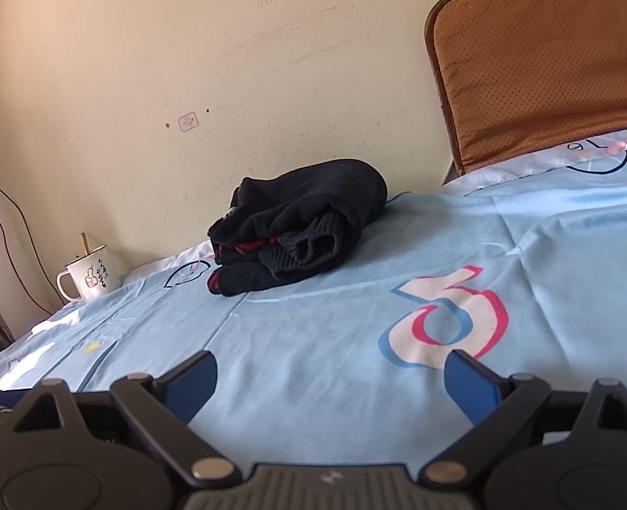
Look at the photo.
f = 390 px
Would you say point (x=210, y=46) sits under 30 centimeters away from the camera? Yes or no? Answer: No
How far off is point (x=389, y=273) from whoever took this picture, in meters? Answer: 0.317 meters
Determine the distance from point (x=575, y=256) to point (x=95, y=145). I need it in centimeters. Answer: 75.0 centimeters
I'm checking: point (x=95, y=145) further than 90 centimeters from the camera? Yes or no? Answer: No
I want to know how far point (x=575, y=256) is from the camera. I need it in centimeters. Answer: 21.7 centimeters
